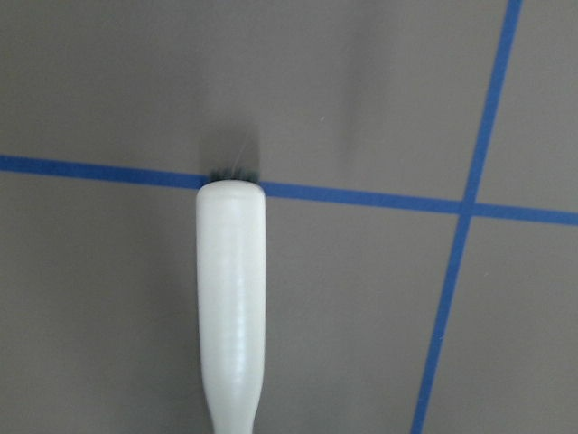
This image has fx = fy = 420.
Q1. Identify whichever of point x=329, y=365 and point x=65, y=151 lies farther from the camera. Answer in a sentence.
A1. Of the pair point x=329, y=365 and point x=65, y=151, the one farther out is point x=329, y=365.

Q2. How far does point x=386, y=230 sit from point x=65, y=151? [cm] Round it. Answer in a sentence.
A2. The straight-line distance between point x=65, y=151 and point x=386, y=230 is 22 centimetres.

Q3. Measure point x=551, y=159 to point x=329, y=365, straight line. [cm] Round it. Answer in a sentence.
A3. The Euclidean distance from point x=551, y=159 to point x=329, y=365 measures 22 centimetres.

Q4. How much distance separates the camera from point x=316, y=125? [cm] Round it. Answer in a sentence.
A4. The distance from the camera to point x=316, y=125 comes out to 28 centimetres.

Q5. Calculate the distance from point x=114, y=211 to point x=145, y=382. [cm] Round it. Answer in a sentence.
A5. The real-world distance between point x=114, y=211 and point x=145, y=382 is approximately 13 centimetres.

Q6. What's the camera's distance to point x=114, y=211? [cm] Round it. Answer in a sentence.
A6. The distance between the lens and point x=114, y=211 is 27 centimetres.

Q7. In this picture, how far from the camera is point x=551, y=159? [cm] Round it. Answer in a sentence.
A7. Point x=551, y=159 sits 30 centimetres from the camera.

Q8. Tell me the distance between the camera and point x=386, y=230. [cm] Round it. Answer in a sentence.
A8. The depth of point x=386, y=230 is 30 centimetres.

